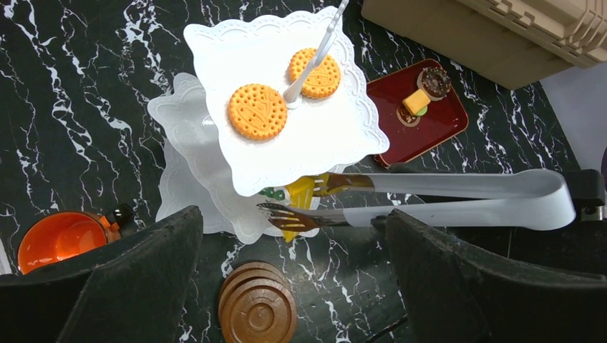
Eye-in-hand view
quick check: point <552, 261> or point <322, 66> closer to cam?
point <552, 261>
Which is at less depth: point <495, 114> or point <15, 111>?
point <15, 111>
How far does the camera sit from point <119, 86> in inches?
18.6 inches
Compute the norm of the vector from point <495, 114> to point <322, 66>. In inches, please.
23.7 inches
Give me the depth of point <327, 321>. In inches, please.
19.8 inches
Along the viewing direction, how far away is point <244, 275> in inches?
17.9 inches
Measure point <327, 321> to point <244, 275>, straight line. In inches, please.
6.4 inches
